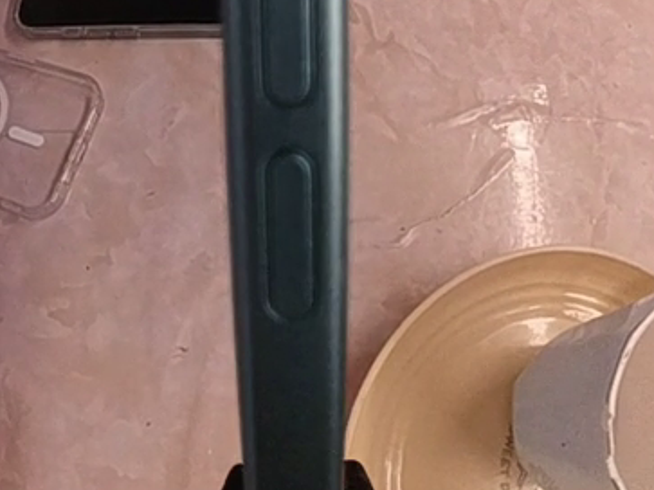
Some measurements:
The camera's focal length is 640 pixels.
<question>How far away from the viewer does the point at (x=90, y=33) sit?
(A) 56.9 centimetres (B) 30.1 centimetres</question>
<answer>(B)</answer>
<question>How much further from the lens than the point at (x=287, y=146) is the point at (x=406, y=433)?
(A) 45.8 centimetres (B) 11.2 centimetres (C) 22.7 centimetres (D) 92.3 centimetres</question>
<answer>(C)</answer>
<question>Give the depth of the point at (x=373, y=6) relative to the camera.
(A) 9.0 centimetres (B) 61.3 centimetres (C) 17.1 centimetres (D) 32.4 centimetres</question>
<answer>(D)</answer>
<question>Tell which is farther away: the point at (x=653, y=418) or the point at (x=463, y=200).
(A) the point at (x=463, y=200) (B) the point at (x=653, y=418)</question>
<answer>(A)</answer>
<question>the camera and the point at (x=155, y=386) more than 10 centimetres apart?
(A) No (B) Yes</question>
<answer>(B)</answer>
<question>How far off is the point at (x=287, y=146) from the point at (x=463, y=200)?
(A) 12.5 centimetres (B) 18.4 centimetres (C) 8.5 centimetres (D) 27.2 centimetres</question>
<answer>(D)</answer>
